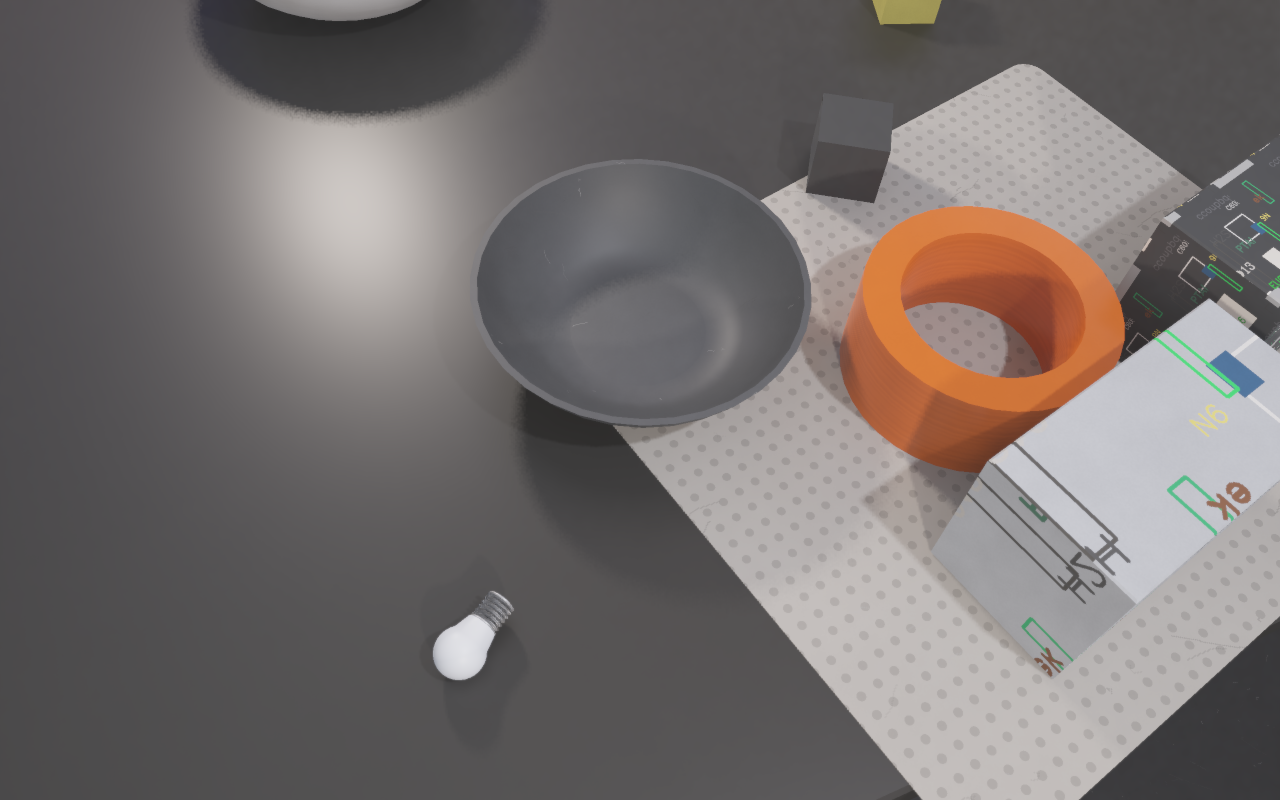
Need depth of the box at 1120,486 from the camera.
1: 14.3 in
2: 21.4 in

1

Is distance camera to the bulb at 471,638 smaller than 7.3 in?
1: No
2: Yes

1

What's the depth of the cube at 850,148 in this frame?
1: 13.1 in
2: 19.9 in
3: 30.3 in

2

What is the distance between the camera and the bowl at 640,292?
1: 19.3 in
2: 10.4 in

1

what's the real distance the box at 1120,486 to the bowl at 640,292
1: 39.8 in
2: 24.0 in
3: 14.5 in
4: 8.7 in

4

